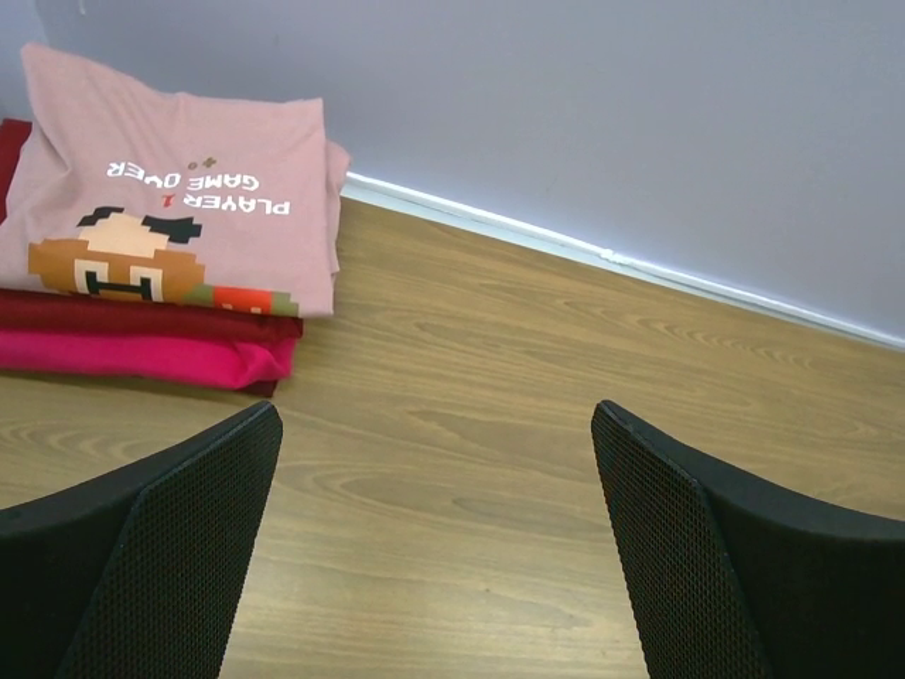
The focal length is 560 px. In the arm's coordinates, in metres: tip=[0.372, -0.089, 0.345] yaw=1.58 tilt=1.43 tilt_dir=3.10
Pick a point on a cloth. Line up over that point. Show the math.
Cloth: at (152, 197)
Where the gripper would land: (325, 588)
Gap right in the picture ~ -0.169 m
Gap up in the picture ~ 0.254 m
Picture right, in the arm's axes = (cos(yaw), sin(yaw)) = (cos(1.58), sin(1.58)) = (-0.009, 1.000)
Picture up, in the arm's axes = (-sin(yaw), cos(yaw)) = (-1.000, -0.009)
Move = gap right * picture right + gap up * picture up = -0.169 * (-0.009, 1.000) + 0.254 * (-1.000, -0.009) = (-0.252, -0.171) m
Target = tip + move = (0.372, -0.089) + (-0.252, -0.171) = (0.120, -0.260) m
Length of the move = sqrt((-0.252)**2 + (-0.171)**2) = 0.305 m
Lined up before moving (within 0.02 m)? 0.305 >= 0.02, so no
